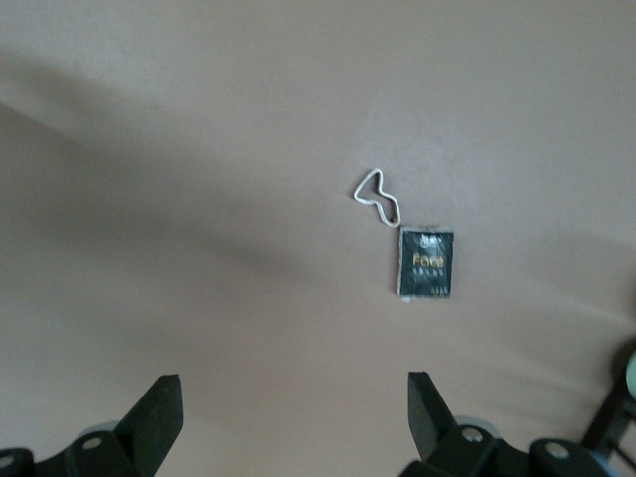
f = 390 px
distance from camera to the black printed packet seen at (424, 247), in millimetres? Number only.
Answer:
393
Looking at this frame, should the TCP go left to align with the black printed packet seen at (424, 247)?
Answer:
No.
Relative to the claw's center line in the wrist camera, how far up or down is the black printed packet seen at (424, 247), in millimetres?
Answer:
25 up
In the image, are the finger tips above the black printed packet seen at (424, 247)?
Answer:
No.
